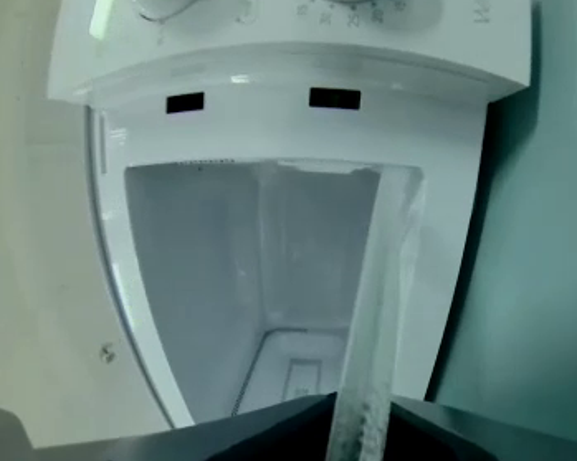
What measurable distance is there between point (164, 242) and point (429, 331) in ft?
0.66

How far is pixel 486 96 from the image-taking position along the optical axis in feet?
0.31

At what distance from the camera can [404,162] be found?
0.12 m

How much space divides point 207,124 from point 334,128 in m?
0.07

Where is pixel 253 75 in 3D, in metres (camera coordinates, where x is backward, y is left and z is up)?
(-0.121, 0.020, 0.077)

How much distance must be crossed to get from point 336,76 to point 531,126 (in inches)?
3.98

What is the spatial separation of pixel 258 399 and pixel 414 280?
285mm

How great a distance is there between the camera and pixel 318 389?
32.2cm

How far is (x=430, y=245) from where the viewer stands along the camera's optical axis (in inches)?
4.86

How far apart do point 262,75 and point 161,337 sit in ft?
0.60

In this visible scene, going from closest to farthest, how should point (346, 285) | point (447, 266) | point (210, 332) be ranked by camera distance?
point (447, 266)
point (210, 332)
point (346, 285)

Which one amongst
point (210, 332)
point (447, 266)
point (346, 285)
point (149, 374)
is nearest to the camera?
point (447, 266)

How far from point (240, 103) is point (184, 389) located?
220 millimetres

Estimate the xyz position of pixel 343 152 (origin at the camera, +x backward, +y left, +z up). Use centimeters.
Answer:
(-12.3, -2.6, 4.0)

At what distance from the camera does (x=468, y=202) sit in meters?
0.11

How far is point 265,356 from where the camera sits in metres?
0.38

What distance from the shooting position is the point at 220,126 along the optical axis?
133mm

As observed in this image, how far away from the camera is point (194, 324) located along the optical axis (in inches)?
8.92

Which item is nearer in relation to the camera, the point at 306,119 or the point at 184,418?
the point at 306,119

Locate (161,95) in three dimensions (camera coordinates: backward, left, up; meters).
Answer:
(-0.133, 0.072, 0.075)

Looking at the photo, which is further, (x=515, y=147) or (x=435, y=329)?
(x=435, y=329)

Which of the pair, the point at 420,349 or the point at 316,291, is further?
the point at 316,291

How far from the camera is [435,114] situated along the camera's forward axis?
4.21 inches
